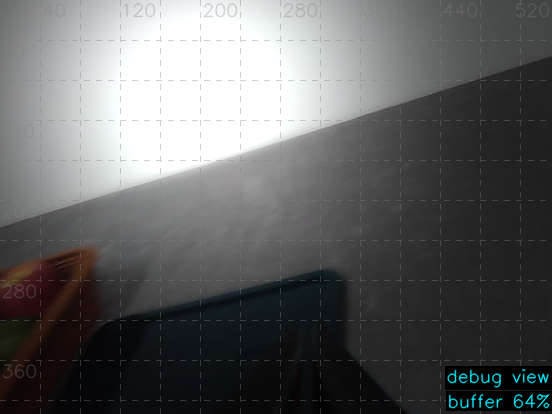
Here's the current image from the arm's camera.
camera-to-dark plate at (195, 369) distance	0.424 meters
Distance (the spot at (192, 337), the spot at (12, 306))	0.194 meters
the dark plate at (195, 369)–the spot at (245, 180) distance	0.348 meters
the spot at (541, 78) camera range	0.632 meters
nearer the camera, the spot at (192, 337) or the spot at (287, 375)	the spot at (287, 375)
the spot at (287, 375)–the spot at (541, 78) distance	0.663 meters
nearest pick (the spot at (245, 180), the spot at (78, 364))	the spot at (78, 364)
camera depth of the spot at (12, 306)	0.517 meters
